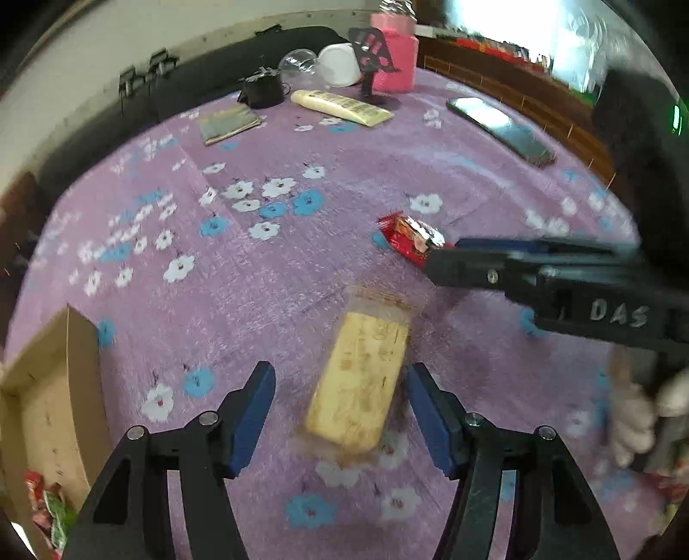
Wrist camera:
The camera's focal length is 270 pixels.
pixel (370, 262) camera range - 164 millimetres
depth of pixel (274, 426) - 118 millimetres
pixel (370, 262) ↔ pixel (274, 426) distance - 111 millimetres
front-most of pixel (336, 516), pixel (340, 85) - pixel (336, 516)
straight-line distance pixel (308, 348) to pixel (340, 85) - 429 millimetres
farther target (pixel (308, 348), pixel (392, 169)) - pixel (392, 169)
